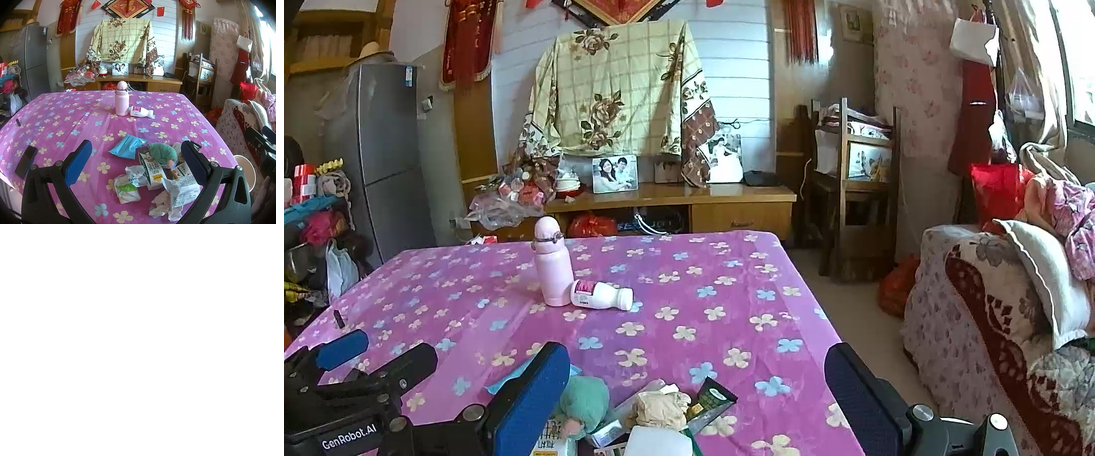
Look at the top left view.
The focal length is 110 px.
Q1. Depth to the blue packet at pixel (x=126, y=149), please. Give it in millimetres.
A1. About 319mm

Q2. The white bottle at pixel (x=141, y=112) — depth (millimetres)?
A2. About 502mm

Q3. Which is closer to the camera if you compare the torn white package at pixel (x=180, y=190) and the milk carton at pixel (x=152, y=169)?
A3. The torn white package

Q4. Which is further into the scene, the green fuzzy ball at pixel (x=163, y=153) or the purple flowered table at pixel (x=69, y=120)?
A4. The purple flowered table

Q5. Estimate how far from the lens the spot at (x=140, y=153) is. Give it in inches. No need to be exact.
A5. About 12in

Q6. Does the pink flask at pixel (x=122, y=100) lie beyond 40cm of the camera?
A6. Yes

